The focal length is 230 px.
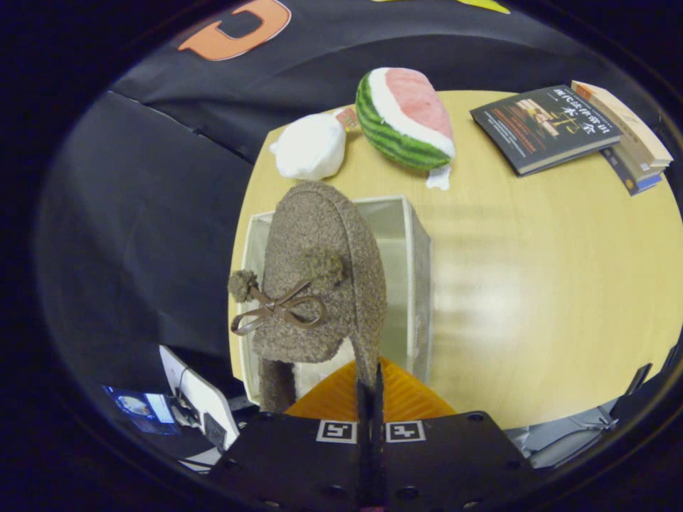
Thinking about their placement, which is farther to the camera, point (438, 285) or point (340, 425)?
point (438, 285)

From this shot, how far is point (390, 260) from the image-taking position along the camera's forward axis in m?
0.339

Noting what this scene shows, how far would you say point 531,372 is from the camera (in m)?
0.203

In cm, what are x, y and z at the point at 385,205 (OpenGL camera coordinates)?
(4.0, 5.5, -20.7)

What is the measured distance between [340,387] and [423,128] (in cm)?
34.7

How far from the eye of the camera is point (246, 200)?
0.576 meters

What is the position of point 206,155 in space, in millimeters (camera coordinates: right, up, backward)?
(-555, 449, -702)

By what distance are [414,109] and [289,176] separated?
0.266 meters

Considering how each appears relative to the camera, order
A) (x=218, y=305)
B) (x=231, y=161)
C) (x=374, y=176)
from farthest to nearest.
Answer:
(x=218, y=305), (x=231, y=161), (x=374, y=176)

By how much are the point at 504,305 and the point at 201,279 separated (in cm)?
100.9

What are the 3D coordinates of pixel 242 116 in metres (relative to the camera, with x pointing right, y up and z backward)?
(-0.382, 0.562, -0.610)

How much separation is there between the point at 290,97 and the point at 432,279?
0.715 metres

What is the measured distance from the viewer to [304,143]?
0.368m

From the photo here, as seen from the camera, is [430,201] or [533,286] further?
[430,201]

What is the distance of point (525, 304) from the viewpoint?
0.238 metres

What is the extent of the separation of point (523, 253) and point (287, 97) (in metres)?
0.775

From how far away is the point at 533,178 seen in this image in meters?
0.260

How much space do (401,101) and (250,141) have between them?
727 mm

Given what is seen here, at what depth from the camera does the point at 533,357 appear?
0.688 feet

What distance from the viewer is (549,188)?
243mm

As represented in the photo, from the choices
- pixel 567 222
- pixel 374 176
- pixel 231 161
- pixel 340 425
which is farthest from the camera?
pixel 231 161

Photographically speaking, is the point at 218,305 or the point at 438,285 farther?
the point at 218,305

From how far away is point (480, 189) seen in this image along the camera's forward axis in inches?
11.99
